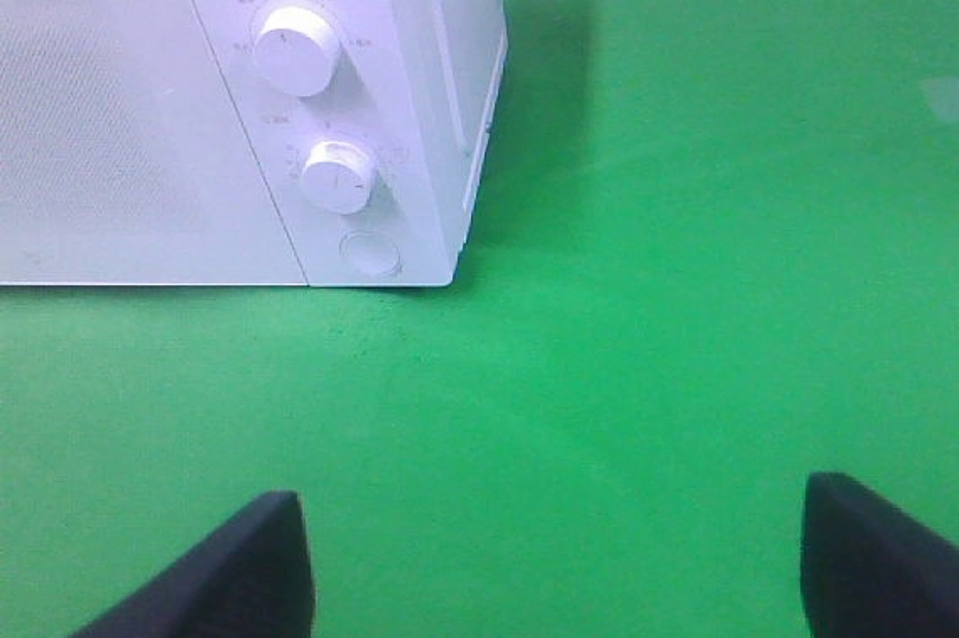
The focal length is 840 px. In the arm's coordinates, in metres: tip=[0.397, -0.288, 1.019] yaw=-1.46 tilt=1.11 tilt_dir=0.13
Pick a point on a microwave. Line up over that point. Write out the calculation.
Microwave: pixel (255, 98)
Where the gripper would land: below the image
Offset right in the image ≈ -0.137 m
Offset up in the image ≈ 0.302 m
Image right, in the arm's axes = (cos(yaw), sin(yaw)) = (cos(-1.46), sin(-1.46)) = (0.111, -0.994)
Image up, in the arm's axes = (-sin(yaw), cos(yaw)) = (0.994, 0.111)
Move = offset right × image right + offset up × image up = -0.137 × (0.111, -0.994) + 0.302 × (0.994, 0.111) = (0.285, 0.170) m
Goal = tip + move = (0.397, -0.288) + (0.285, 0.170) = (0.682, -0.118) m
Length of the move = √(0.285² + 0.170²) = 0.332 m
Already lined up (within 0.02 m)? 0.332 ≥ 0.02, so no
